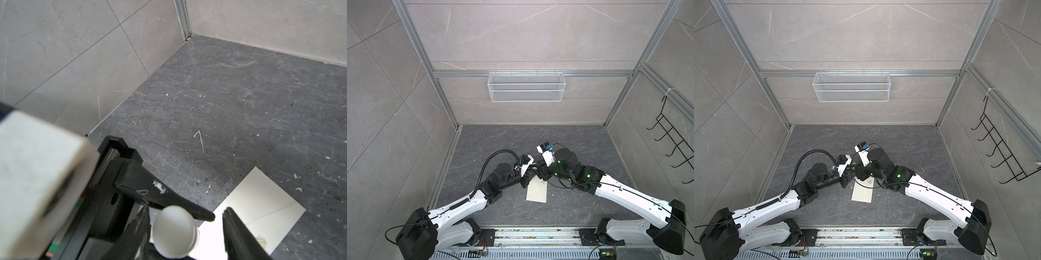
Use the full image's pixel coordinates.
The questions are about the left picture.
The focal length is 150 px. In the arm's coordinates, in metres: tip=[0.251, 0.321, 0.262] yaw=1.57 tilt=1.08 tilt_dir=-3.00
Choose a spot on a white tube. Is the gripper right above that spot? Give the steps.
White tube: at (174, 227)
Spot straight below the gripper: (185, 213)
Error right in the image ≈ -0.003 m
Error up in the image ≈ -0.007 m
Image right, in the arm's axes = (cos(yaw), sin(yaw)) = (cos(1.57), sin(1.57)) = (0.001, 1.000)
Image up, in the arm's axes = (-sin(yaw), cos(yaw)) = (-1.000, 0.001)
Move = error right × image right + error up × image up = -0.003 × (0.001, 1.000) + (-0.007) × (-1.000, 0.001) = (0.007, -0.003) m
New position = tip + move = (0.251, 0.321) + (0.007, -0.003) = (0.258, 0.318) m
Distance to move = √(0.007² + (-0.003)²) = 0.008 m
Lined up (within 0.02 m)? 0.008 < 0.02, so yes
